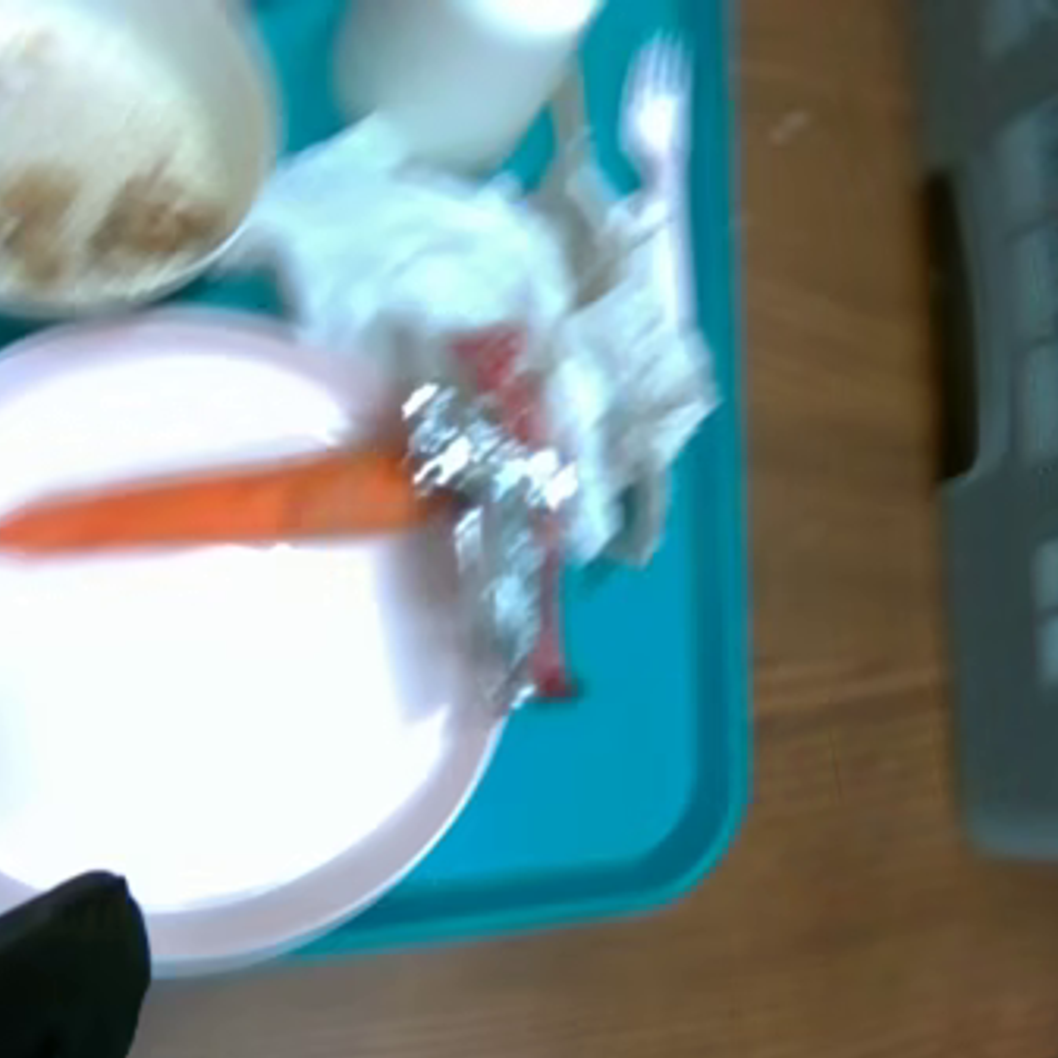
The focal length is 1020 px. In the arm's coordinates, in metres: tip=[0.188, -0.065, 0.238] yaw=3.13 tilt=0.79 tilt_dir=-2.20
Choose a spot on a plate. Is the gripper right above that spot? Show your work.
Plate: pixel (193, 720)
Going straight down, the gripper lands at: (207, 788)
Error right in the image ~ -0.005 m
Error up in the image ~ 0.021 m
Image right, in the arm's axes = (cos(yaw), sin(yaw)) = (cos(3.13), sin(3.13)) = (-1.000, 0.012)
Image up, in the arm's axes = (-sin(yaw), cos(yaw)) = (-0.012, -1.000)
Move = error right * image right + error up * image up = -0.005 * (-1.000, 0.012) + 0.021 * (-0.012, -1.000) = (0.005, -0.021) m
New position = tip + move = (0.188, -0.065) + (0.005, -0.021) = (0.193, -0.086) m
Length of the move = sqrt(0.005**2 + (-0.021)**2) = 0.022 m
Lined up (within 0.02 m)? 0.022 >= 0.02, so no
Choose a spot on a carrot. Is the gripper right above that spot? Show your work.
Carrot: pixel (331, 497)
Going straight down, the gripper lands at: (207, 788)
Error right in the image ~ 0.024 m
Error up in the image ~ 0.086 m
Image right, in the arm's axes = (cos(yaw), sin(yaw)) = (cos(3.13), sin(3.13)) = (-1.000, 0.012)
Image up, in the arm's axes = (-sin(yaw), cos(yaw)) = (-0.012, -1.000)
Move = error right * image right + error up * image up = 0.024 * (-1.000, 0.012) + 0.086 * (-0.012, -1.000) = (-0.025, -0.086) m
New position = tip + move = (0.188, -0.065) + (-0.025, -0.086) = (0.163, -0.151) m
Length of the move = sqrt((-0.025)**2 + (-0.086)**2) = 0.090 m
Lined up (within 0.02 m)? 0.090 >= 0.02, so no
